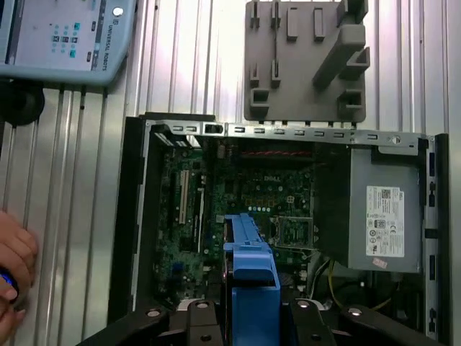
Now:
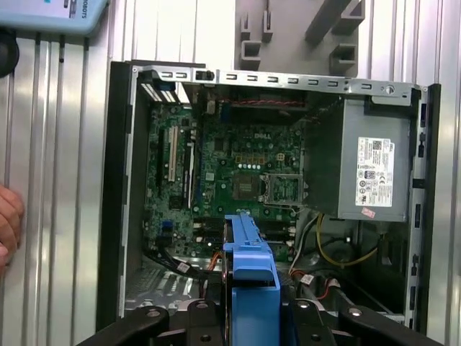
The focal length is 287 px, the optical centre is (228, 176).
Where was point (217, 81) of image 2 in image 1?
[226, 134]
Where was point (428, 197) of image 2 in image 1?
[442, 249]
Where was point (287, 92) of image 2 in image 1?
[293, 143]
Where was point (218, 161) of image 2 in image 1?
[228, 204]
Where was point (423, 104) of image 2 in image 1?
[431, 154]
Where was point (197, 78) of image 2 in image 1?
[206, 131]
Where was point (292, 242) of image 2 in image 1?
[303, 287]
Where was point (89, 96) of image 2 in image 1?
[106, 140]
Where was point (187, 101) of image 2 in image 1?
[198, 146]
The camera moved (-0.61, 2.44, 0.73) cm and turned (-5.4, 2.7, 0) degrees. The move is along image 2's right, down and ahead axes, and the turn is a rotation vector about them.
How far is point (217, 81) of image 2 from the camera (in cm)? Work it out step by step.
In image 1: (226, 134)
Lens distortion: small
Corrected for the turn = (226, 134) rotated by (5.4, -2.7, 0) degrees = (212, 106)
Shift in y = 106 − 81 = 25 px
Pixels from centre = 106 − 176 = -70 px
Depth = (focal length × move down − pixels from centre × move ahead) / shift = (287 × 2.44 − (-70) × 0.73) / 25 = (700.28 − (-51.1)) / 25 = 751.38 / 25 = 30.1 cm
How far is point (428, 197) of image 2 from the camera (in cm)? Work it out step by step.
In image 1: (442, 249)
Lens distortion: small
Corrected for the turn = (442, 249) rotated by (5.4, -2.7, 0) degrees = (418, 219)
Shift in y = 219 − 197 = 22 px
Pixels from centre = 219 − 176 = 43 px
Depth = (focal length × move down − pixels from centre × move ahead) / shift = (287 × 2.44 − 43 × 0.73) / 22 = (700.28 − 31.39) / 22 = 668.89 / 22 = 30.4 cm
